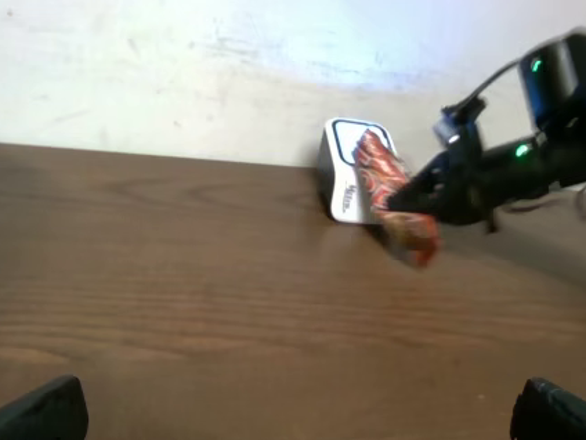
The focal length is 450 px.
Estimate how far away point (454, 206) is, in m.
0.43
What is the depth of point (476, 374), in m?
0.36
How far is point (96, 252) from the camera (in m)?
0.40
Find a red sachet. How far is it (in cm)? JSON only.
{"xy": [412, 230], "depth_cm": 45.6}
